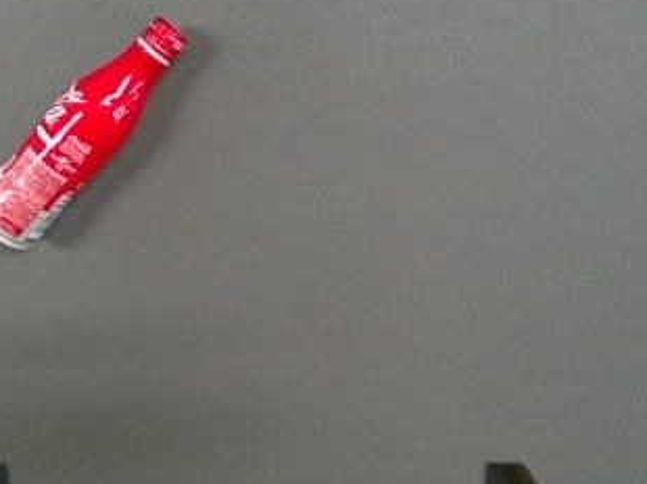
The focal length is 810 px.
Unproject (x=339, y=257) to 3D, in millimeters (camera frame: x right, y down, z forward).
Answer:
(11, 11, 597)

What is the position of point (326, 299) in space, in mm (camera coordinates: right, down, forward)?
(2, 42, 602)

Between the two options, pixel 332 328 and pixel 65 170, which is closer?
pixel 65 170

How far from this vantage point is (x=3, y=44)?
21.99 inches

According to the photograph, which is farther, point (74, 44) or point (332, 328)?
point (332, 328)

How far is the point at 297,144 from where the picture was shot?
22.81 inches

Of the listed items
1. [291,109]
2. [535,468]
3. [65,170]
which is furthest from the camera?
[535,468]

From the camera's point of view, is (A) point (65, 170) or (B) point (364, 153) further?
(B) point (364, 153)

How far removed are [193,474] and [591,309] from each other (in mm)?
327

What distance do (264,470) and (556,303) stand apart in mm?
255

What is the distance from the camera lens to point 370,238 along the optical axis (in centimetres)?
59.4

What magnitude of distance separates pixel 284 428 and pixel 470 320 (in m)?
0.163

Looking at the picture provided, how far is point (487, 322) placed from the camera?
24.04 inches

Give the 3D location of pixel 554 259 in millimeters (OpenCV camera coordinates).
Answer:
(170, 12, 604)

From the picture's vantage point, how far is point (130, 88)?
0.531 metres

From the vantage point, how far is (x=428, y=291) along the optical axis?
1.982 ft

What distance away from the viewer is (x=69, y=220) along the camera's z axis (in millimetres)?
583

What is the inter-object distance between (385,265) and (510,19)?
0.198 m

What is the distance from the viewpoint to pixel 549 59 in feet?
1.882

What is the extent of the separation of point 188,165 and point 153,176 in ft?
0.089

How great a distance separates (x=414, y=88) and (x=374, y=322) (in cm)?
17.5

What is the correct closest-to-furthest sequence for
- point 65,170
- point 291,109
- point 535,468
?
point 65,170 → point 291,109 → point 535,468

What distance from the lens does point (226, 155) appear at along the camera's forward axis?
1.901 ft
